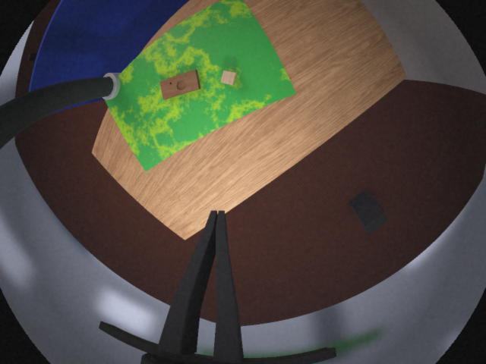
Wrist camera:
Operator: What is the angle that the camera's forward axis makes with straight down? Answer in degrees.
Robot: 30
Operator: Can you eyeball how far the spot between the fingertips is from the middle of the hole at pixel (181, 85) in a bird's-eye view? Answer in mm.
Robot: 203
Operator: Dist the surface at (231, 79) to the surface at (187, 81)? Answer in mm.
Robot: 111
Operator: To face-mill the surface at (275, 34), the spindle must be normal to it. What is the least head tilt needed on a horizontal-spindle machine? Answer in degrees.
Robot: 90
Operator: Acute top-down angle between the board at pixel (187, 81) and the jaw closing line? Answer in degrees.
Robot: 7
